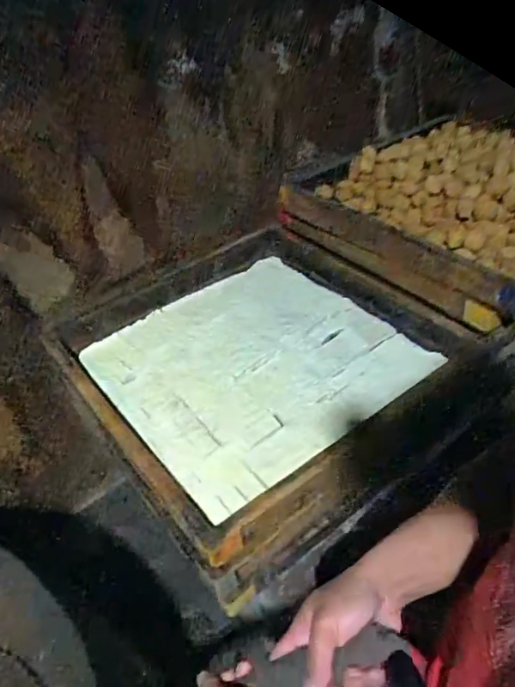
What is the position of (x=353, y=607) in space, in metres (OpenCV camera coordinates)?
(0.087, 0.239, 0.474)

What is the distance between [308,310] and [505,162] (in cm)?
50.6

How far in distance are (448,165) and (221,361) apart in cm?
64.7

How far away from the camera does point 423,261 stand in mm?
1007

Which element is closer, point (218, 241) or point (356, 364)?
point (356, 364)

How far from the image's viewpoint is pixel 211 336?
1047 millimetres

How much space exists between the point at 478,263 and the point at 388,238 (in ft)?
0.57

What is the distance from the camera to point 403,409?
866 millimetres

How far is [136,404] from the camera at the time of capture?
3.056 feet

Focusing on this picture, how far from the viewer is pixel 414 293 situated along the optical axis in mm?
1007

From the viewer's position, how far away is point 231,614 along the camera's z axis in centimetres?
75.0

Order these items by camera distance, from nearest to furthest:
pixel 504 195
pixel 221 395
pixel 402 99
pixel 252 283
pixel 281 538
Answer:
pixel 281 538, pixel 221 395, pixel 504 195, pixel 252 283, pixel 402 99

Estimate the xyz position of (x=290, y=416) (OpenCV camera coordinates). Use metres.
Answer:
(0.055, 0.121, 0.868)

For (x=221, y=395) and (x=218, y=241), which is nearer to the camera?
(x=221, y=395)

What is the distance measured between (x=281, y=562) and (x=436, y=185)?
808 mm

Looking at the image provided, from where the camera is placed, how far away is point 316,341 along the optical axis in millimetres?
1010

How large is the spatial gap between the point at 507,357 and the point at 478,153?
18.50 inches

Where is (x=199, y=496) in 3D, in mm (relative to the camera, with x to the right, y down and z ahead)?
(-85, 224, 766)

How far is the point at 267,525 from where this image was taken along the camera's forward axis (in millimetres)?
739

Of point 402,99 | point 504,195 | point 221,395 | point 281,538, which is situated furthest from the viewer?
point 402,99

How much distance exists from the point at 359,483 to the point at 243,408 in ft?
0.74

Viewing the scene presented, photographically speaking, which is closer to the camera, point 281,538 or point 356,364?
point 281,538

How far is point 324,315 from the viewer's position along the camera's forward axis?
1065 mm
